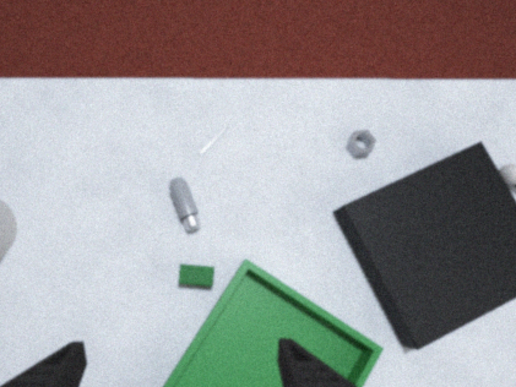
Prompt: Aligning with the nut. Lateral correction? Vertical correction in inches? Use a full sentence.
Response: The in-plane displacement between the gripper axis and the nut amounts to 7 inches to the right and 1 inch up.

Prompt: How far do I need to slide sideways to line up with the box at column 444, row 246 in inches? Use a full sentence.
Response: Laterally, the box at column 444, row 246 lies away from the gripper tips by 10 inches to the right.

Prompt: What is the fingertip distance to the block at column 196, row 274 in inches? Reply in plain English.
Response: Distance from the fingertips to the block at column 196, row 274: 9 inches.

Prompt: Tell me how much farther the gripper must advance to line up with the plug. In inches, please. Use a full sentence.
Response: Depth-wise, along the approach, the plug lies in front of the fingers by 10 inches.

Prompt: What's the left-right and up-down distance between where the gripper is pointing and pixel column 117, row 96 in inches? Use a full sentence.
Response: Aligning the claw with pixel column 117, row 96 in the gripper frame takes 4 inches to the left and 3 inches up.

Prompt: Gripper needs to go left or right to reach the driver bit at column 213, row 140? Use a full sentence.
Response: The side of the gripper that the driver bit at column 213, row 140 is on is the right.

